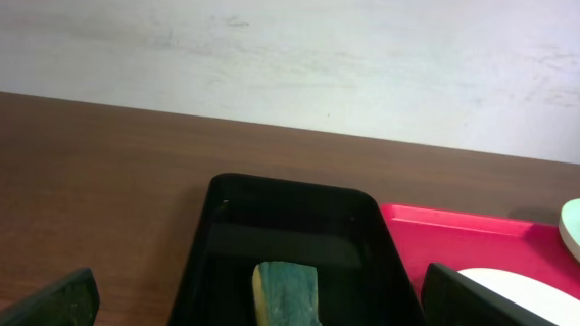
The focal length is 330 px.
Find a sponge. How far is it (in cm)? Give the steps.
Location: (285, 281)
Edges: (255, 309), (316, 304)
Size in the image = √((316 − 255)² + (309 − 304)²) = 61 px
Physical size ≈ 4.8 cm
Depth = focal length × physical size / size in the image = 330 × 4.8 / 61 = 26.0 cm
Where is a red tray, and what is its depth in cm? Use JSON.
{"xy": [460, 240], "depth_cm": 39.8}
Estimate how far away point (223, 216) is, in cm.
37.5
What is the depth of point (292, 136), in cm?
60.2
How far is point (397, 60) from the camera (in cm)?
56.7
